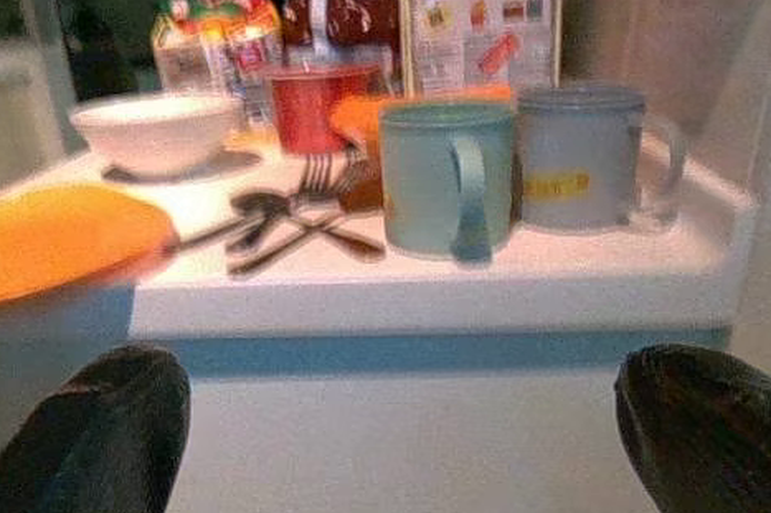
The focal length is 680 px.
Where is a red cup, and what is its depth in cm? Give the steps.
Position in the image: (306, 94)
Edges: (321, 66), (325, 152)
Size in pixels = √((325 - 321)² + (152 - 66)²) = 86 px
True size ≈ 8.1 cm
Distance = focal length × true size / size in pixels = 680 × 8.1 / 86 = 64.0 cm
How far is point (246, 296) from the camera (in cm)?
39.0
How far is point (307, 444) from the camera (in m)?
0.445
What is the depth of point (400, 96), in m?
0.671
